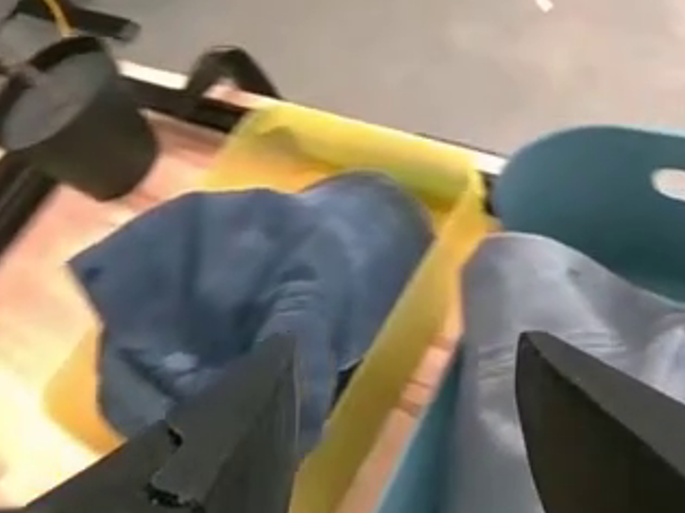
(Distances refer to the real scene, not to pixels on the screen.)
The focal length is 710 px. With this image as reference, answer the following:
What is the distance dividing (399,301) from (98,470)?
0.338m

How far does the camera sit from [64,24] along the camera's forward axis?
2572mm

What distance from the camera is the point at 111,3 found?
104.81 inches

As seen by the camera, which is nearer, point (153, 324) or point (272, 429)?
point (272, 429)

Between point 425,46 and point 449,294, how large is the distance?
1.572 metres

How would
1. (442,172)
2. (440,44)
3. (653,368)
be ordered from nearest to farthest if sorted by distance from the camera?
(653,368) < (442,172) < (440,44)

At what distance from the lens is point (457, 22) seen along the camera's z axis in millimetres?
1883

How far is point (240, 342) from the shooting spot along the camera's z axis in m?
0.382

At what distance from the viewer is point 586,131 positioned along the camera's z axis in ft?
1.062

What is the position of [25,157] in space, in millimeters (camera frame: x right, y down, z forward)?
(-250, -78, 557)

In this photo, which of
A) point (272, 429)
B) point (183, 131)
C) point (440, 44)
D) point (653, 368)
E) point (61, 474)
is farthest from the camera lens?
point (440, 44)

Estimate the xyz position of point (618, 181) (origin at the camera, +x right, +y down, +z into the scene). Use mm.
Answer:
(138, -38, 347)

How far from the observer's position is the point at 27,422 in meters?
0.527

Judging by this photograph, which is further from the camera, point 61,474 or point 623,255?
point 61,474

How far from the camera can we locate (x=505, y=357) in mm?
298

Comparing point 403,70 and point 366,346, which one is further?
point 403,70

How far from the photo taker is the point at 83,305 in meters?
0.568

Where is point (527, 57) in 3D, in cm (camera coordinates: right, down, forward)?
(45.8, -49.2, 172.0)

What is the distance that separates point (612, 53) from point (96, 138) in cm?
140.7

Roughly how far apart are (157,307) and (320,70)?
5.521 ft

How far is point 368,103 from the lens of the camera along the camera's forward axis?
1.846 metres

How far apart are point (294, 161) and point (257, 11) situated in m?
1.892

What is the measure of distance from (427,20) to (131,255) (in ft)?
5.604
